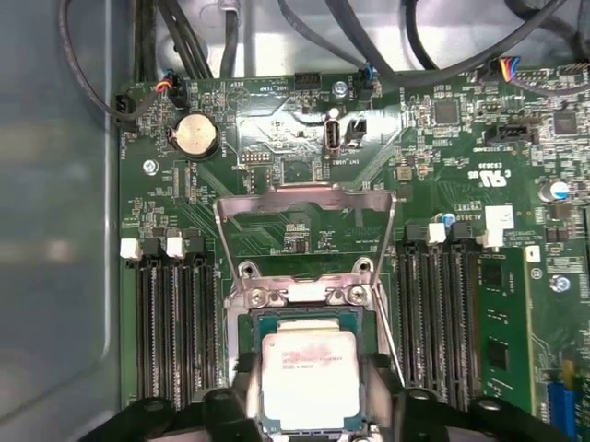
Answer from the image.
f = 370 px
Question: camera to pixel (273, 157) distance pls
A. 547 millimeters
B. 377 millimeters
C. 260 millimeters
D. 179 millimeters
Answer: D

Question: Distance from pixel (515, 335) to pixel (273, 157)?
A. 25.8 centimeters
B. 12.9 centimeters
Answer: B

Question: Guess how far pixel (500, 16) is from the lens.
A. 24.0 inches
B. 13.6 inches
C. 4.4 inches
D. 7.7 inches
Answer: D

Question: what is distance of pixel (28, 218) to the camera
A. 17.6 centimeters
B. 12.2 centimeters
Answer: B

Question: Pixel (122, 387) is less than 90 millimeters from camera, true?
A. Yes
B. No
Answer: B

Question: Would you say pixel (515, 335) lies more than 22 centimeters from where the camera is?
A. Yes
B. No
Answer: B

